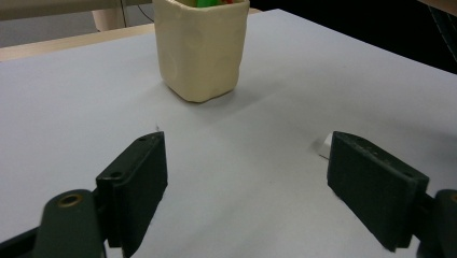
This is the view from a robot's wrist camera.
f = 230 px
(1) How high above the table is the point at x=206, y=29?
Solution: It's 3.7 in up.
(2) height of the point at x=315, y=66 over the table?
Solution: It's 0.0 in up.
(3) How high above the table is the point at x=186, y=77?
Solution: Its height is 1.5 in.
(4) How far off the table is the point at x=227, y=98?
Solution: Its height is 0.0 in.
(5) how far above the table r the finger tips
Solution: The drop is 3.7 in.
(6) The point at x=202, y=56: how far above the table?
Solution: It's 2.7 in up.
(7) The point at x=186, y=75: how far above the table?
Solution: It's 1.6 in up.
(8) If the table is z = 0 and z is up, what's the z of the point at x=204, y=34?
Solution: Its height is 3.5 in.
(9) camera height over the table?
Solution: It's 6.9 in up.
